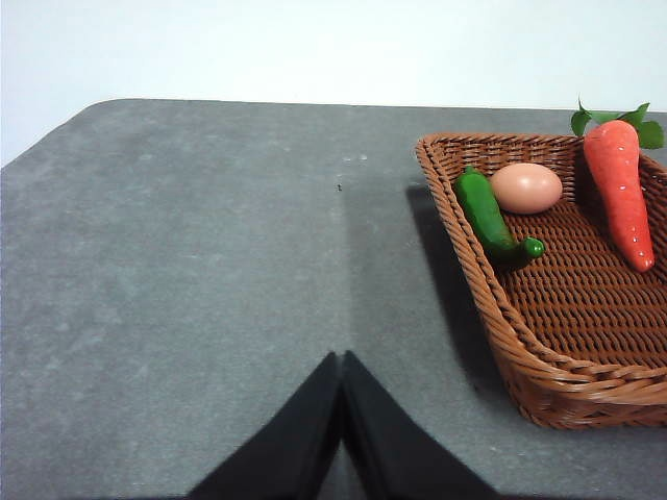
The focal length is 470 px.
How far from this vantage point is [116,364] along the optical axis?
10.76 inches

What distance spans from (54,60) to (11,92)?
0.082 meters

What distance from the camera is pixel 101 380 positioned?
26.4 cm

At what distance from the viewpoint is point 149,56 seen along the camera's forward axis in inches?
26.12

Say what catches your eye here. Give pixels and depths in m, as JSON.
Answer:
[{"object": "carrot", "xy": [621, 188], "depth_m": 0.372}, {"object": "brown wicker basket", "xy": [564, 344], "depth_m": 0.284}, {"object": "green pepper", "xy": [488, 213], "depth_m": 0.353}, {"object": "peach-coloured egg", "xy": [525, 188], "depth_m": 0.394}]

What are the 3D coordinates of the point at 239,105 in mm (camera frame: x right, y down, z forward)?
(-149, -212, 693)

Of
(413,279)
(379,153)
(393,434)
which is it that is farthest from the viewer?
(379,153)

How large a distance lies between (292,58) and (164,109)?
194 mm

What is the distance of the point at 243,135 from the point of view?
0.590 metres

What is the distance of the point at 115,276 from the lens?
342 millimetres

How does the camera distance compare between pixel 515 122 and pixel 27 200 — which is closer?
pixel 27 200

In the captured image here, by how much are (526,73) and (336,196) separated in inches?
16.71

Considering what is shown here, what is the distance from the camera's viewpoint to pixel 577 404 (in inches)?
8.26

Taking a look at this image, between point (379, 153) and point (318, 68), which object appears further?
point (318, 68)

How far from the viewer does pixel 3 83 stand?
668mm

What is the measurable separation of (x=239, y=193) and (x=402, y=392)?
0.271 metres

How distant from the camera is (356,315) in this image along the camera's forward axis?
316 millimetres

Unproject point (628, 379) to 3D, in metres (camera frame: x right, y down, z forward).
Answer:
(0.118, 0.053, 0.195)
